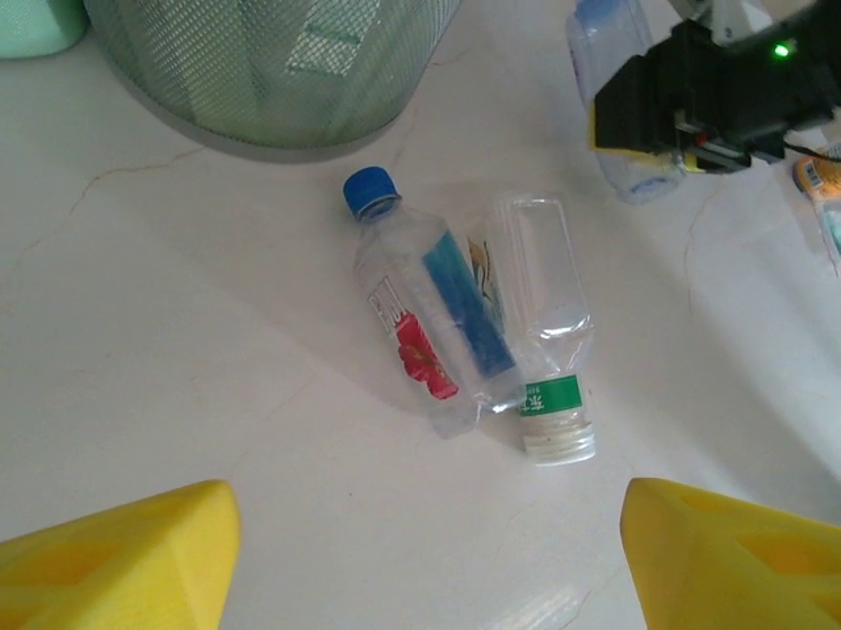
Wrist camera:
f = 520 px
Question: To point the jaws dead-on at the blue cap at [369, 184], how much should they move horizontally and vertically in the gripper's frame? Measure in millimeters.
Answer: 34 millimetres to the left; 9 millimetres up.

Question: What's the depth of the blue cap at [369, 184] in this frame? Measure in millimeters.
Answer: Around 305 millimetres.

Question: What side-to-side motion aligns the claw with the blue label at [448, 269]? Measure in millimeters.
Answer: 12 millimetres to the right.

Question: Please report the distance between the fingertips and the blue-capped bottle at [413, 274]. Measure in millimeters.
Answer: Around 200 millimetres.

